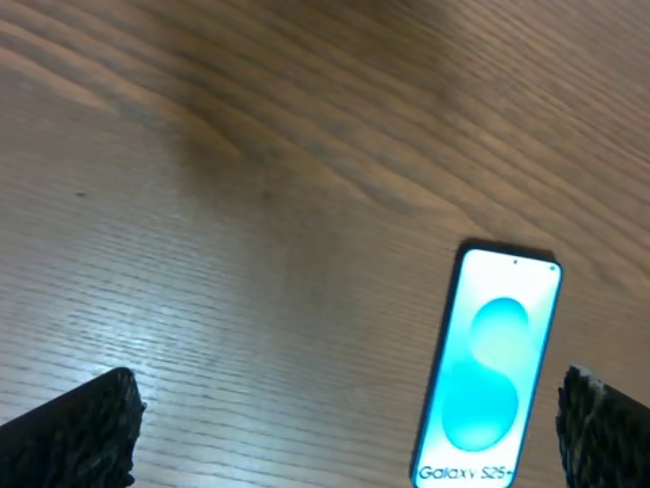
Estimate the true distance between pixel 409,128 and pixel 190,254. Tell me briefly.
Looks like 5.3 inches.

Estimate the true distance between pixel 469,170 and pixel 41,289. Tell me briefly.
Looks like 9.1 inches.

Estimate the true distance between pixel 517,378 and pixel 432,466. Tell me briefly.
Looks like 3.0 inches.

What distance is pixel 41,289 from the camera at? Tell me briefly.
The camera is 8.4 inches from pixel 41,289.

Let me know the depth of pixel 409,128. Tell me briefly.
It's about 9.6 inches away.

